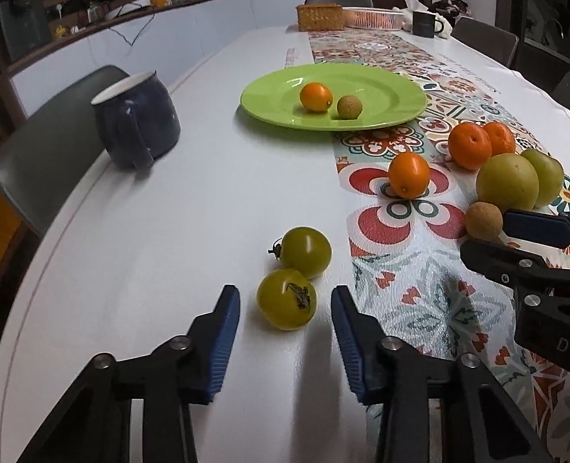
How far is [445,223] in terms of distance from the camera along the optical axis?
0.538 ft

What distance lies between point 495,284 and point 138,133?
0.297 meters

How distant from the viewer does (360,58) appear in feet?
1.455

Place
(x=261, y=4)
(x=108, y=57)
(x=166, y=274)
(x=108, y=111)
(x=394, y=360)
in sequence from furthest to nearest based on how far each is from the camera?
(x=261, y=4) > (x=108, y=57) > (x=108, y=111) > (x=166, y=274) > (x=394, y=360)

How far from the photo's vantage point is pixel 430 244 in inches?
6.09

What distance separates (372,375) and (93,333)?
16.8 cm

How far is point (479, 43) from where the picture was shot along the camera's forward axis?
59.4 cm

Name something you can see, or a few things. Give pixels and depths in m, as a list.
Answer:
- bare white table (155, 232): 0.190 m

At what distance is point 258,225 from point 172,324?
0.278ft

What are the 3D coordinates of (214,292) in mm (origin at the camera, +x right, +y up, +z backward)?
(-41, -36, -152)

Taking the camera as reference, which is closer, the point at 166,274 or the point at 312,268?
the point at 312,268

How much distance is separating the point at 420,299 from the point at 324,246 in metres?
0.062

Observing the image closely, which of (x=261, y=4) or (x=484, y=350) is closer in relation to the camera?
(x=484, y=350)

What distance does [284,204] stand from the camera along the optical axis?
0.193 m

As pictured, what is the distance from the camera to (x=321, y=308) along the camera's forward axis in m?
0.139

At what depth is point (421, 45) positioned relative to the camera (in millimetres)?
557

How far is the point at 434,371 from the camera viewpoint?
0.216ft

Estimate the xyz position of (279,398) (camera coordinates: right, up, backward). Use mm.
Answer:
(-3, -78, -110)
